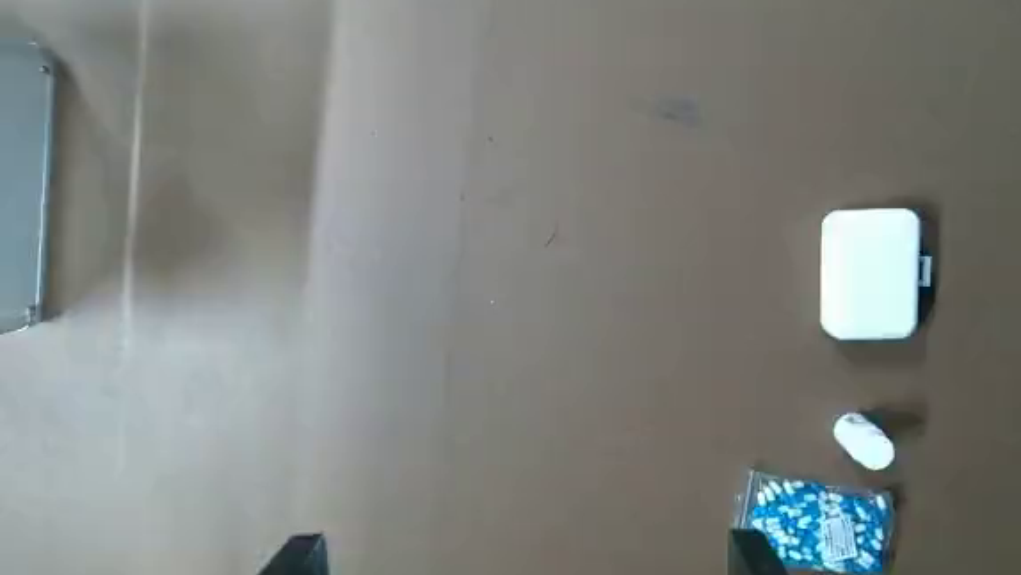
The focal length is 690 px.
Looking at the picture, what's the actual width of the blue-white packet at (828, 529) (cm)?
Something like 7.6cm.
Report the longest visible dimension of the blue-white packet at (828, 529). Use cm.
Approximately 14.1cm.
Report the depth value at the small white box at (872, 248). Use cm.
The camera is 56.3cm from the small white box at (872, 248).
